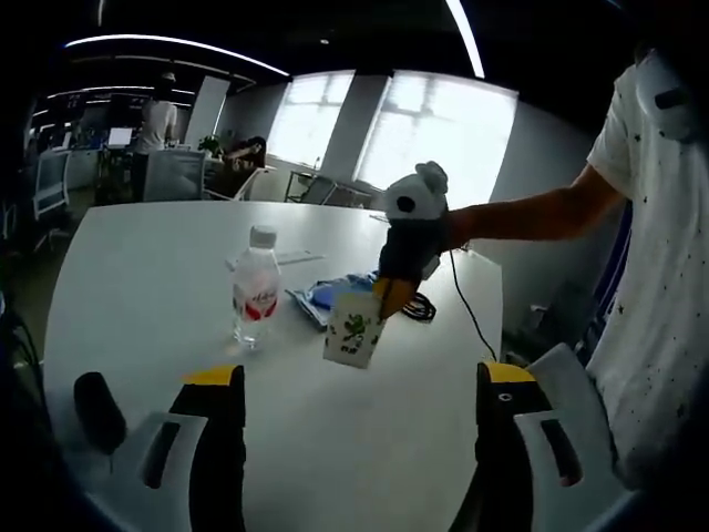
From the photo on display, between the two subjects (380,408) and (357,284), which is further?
(357,284)

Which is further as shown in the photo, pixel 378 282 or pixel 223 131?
pixel 223 131

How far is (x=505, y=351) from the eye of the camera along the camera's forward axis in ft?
5.922

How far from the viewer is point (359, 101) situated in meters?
2.773

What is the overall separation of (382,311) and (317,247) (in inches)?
21.22

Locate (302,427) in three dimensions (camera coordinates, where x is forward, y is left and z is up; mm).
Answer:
(216, 67, -188)

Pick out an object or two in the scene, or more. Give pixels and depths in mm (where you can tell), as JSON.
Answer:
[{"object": "cup", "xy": [352, 329], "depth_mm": 243}, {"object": "black cable", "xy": [419, 308]}, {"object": "bottle", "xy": [256, 289], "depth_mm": 254}, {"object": "table", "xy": [144, 266]}]

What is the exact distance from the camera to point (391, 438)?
0.763 ft

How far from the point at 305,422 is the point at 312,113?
4.187 meters

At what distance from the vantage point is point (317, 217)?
113.0cm

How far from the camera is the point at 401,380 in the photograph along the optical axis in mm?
338

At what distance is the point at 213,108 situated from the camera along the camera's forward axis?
12.560 ft

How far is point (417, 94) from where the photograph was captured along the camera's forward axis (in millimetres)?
2375

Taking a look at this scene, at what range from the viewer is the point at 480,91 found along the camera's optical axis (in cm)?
193.3

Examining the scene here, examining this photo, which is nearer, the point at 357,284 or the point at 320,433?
the point at 320,433

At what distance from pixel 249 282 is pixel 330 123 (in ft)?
11.988

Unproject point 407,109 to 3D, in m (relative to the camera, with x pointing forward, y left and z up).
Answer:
(2.491, -0.601, 2.003)

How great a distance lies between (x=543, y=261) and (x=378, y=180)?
2.197 m
